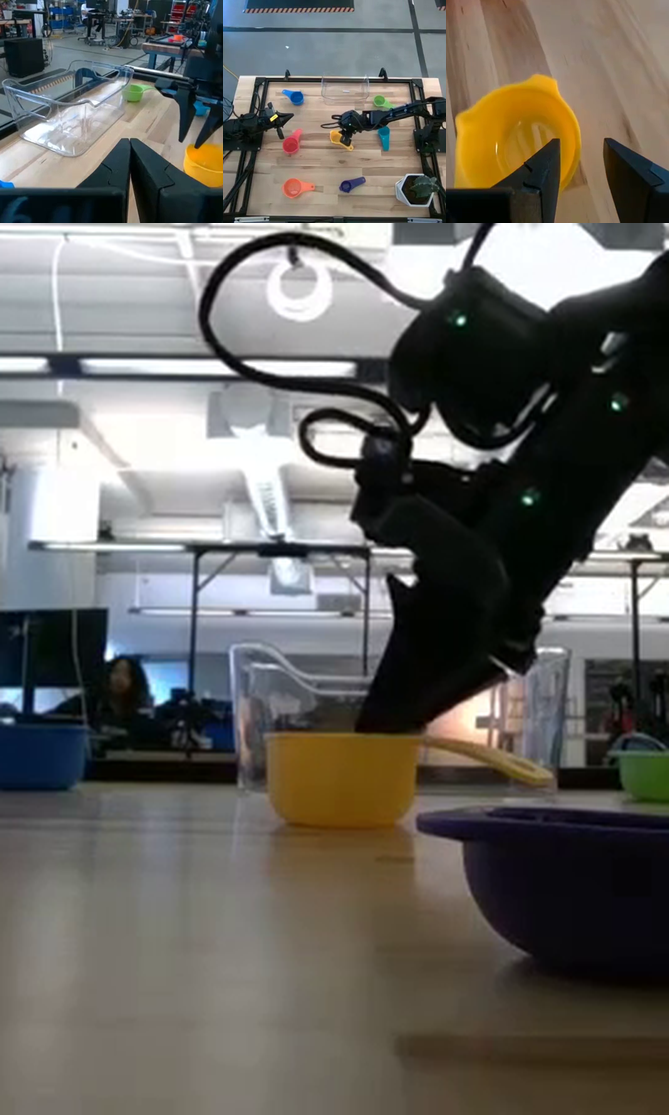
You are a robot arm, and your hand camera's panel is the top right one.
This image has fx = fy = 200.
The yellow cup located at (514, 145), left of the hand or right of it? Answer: Going by the photo, left.
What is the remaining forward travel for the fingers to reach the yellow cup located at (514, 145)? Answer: Approx. 3 cm.
